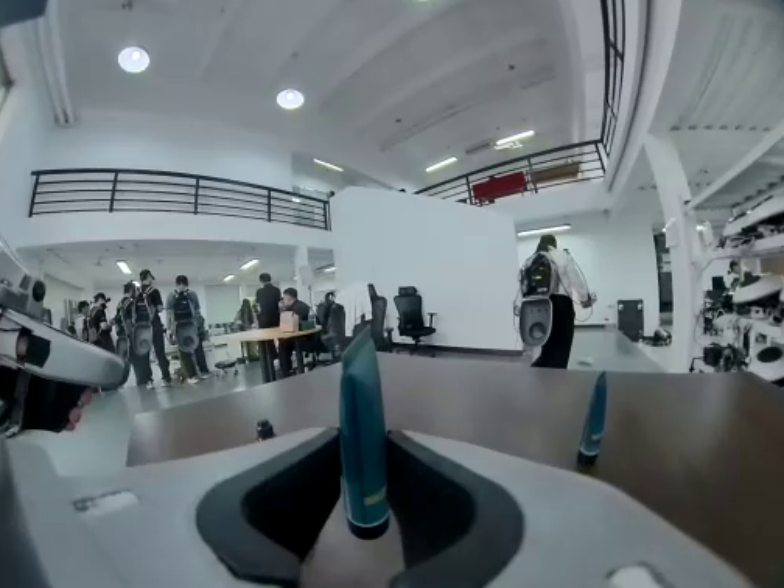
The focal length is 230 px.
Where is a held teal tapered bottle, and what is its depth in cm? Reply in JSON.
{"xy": [361, 428], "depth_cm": 9.5}
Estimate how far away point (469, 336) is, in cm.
351.0
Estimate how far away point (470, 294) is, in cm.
343.1
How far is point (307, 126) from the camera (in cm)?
503.6
